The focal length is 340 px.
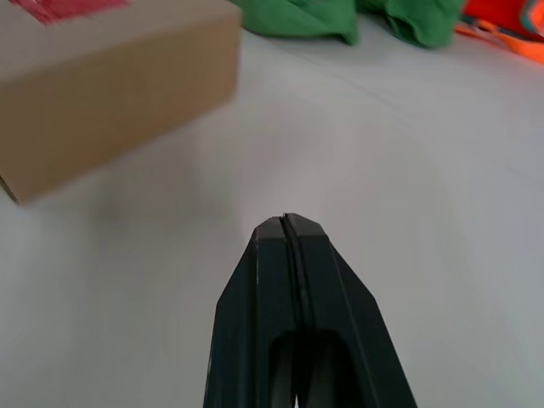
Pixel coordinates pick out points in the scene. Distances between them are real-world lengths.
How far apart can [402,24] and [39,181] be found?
1.225 ft

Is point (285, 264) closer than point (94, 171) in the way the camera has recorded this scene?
Yes

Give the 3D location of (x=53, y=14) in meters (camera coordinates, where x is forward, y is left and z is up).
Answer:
(0.155, 0.101, 0.089)

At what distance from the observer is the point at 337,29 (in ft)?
1.011

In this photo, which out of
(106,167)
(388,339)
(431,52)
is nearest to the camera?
(388,339)

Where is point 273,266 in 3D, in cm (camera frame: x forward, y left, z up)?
(6.7, -0.1, -1.3)

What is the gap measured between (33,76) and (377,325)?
6.05 inches

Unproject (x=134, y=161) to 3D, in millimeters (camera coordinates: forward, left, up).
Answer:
(189, 75, 24)

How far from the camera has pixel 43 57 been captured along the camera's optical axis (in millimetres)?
138

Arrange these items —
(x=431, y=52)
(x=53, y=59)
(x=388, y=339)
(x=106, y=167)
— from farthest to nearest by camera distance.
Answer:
(x=431, y=52), (x=106, y=167), (x=53, y=59), (x=388, y=339)

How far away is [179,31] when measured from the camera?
16.9 centimetres

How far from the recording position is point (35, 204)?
0.163 m

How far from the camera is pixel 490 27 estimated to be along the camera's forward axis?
398mm

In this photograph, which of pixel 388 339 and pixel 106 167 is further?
pixel 106 167

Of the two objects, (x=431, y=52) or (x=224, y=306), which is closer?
(x=224, y=306)

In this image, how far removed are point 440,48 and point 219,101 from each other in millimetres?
313

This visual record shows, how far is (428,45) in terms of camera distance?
0.352m

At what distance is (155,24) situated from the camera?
0.539 ft

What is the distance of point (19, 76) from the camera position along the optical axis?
0.129 meters

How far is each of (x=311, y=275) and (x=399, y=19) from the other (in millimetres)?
385

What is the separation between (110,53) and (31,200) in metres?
0.081

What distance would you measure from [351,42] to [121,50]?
0.259 meters

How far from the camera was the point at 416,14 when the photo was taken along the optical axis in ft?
1.134
